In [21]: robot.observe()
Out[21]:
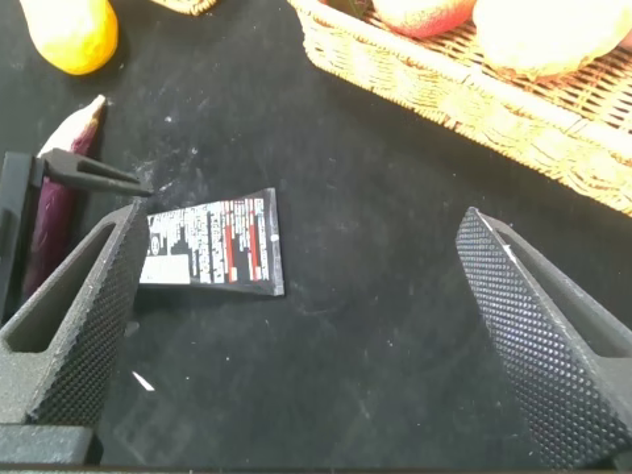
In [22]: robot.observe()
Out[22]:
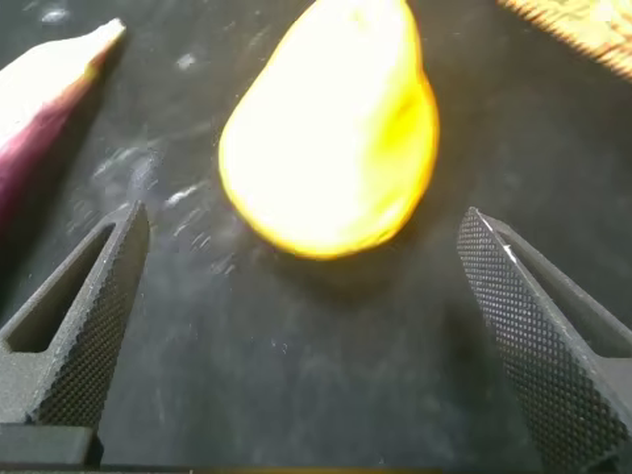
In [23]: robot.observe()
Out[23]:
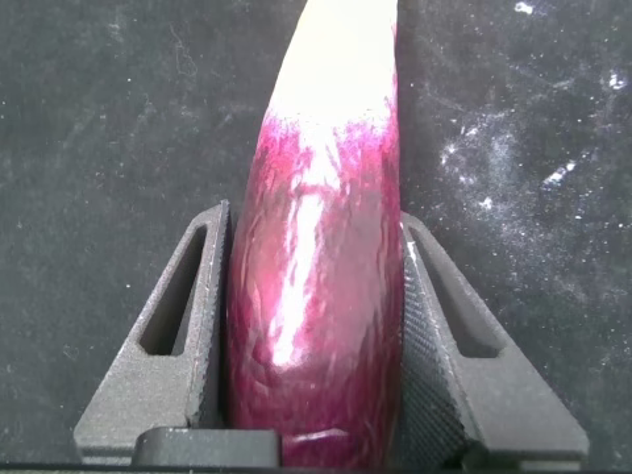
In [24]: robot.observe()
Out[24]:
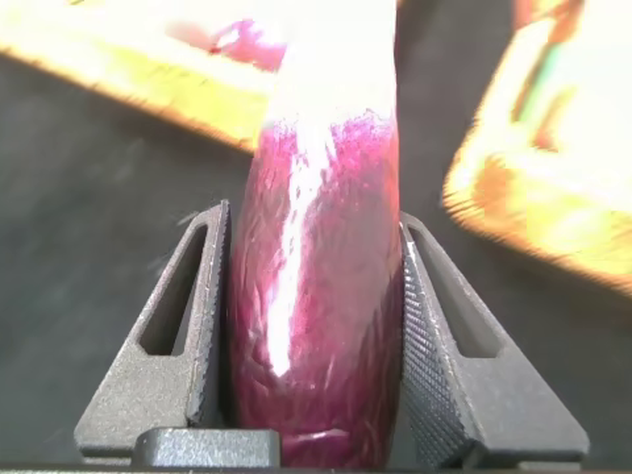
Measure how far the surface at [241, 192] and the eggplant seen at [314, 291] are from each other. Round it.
0.20 metres.
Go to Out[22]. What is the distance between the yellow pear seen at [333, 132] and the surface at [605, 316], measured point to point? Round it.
0.07 metres.
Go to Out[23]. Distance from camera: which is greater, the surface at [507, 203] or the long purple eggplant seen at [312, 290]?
The surface at [507, 203].
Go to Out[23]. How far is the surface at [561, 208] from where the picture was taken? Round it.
0.14 metres.
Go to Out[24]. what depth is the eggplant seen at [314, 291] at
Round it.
0.09 metres.
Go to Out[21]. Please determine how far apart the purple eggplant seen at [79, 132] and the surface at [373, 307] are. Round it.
0.27 metres.
